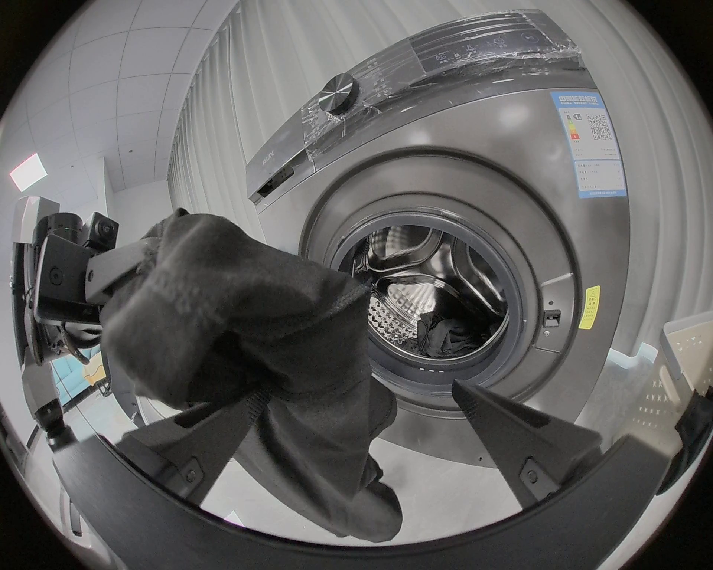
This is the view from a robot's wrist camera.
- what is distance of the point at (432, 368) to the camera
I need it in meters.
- 0.366 meters
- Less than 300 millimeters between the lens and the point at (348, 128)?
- yes
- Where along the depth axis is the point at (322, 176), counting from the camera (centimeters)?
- 25.9 centimeters
